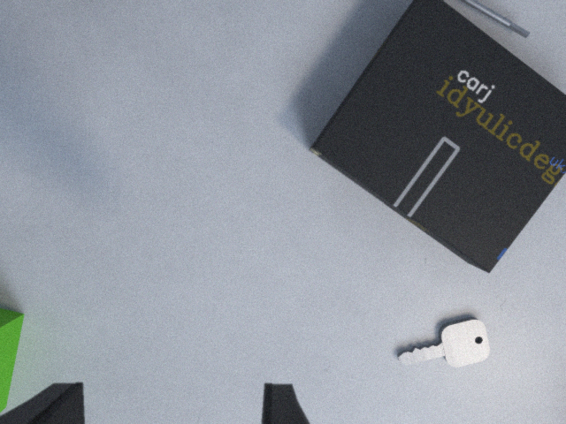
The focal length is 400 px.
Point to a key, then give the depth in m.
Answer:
(453,344), 0.199 m

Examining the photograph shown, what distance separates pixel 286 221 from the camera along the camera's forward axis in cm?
19.5

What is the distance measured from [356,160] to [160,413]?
159 millimetres

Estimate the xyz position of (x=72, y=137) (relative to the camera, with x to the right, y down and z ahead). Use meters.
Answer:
(-0.099, -0.035, 0.189)

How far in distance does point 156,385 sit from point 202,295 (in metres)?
0.052

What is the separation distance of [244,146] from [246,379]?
116 millimetres

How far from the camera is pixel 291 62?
187mm

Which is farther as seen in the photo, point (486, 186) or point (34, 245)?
point (34, 245)

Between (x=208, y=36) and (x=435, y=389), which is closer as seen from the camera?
(x=208, y=36)

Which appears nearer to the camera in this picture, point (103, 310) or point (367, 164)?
point (367, 164)

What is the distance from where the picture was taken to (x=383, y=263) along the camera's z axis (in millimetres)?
198

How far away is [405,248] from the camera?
19.7 cm

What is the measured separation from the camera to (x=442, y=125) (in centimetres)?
17.0

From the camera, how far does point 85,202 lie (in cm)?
19.2

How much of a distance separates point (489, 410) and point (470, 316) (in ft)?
0.169

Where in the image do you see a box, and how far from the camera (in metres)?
(450, 133), 0.170 metres

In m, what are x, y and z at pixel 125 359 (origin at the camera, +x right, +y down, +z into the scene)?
(-0.079, 0.074, 0.200)

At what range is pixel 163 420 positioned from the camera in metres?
0.204

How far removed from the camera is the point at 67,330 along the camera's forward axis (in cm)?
19.8
